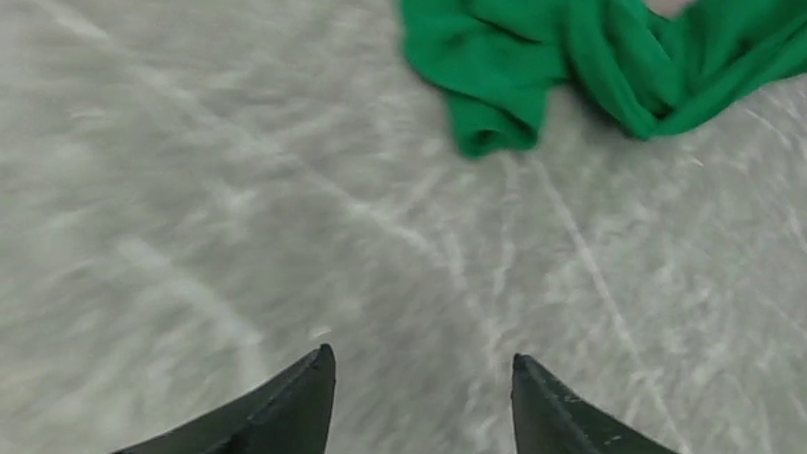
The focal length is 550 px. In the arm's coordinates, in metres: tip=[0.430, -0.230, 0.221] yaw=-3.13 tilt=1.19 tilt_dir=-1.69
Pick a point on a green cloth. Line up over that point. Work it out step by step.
Green cloth: pixel (498, 32)
Where the gripper would land: (336, 417)
Offset right in the picture ≈ 0.098 m
Offset up in the picture ≈ 0.285 m
Picture right, in the arm's axes = (cos(yaw), sin(yaw)) = (cos(-3.13), sin(-3.13)) = (-1.000, -0.012)
Picture up, in the arm's axes = (-sin(yaw), cos(yaw)) = (0.012, -1.000)
Move = offset right × picture right + offset up × picture up = 0.098 × (-1.000, -0.012) + 0.285 × (0.012, -1.000) = (-0.095, -0.286) m
Target = tip + move = (0.430, -0.230) + (-0.095, -0.286) = (0.335, -0.516) m
Distance to move = √((-0.095)² + (-0.286)²) = 0.301 m
Lined up to begin with (within 0.02 m)? 0.301 ≥ 0.02, so no
